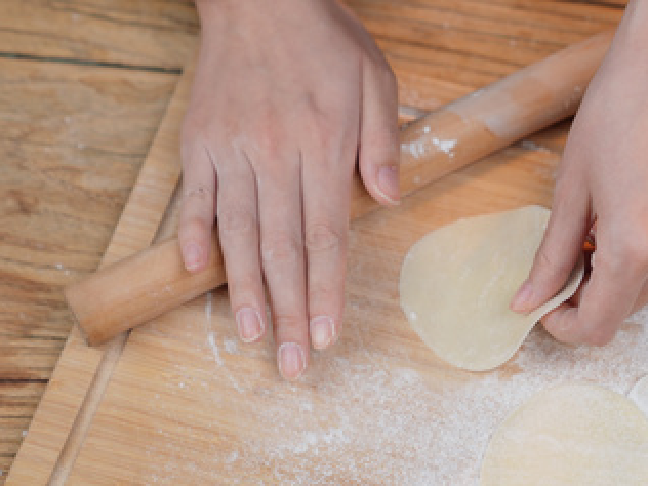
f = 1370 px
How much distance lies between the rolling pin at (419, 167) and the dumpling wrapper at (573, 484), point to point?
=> around 0.141 m
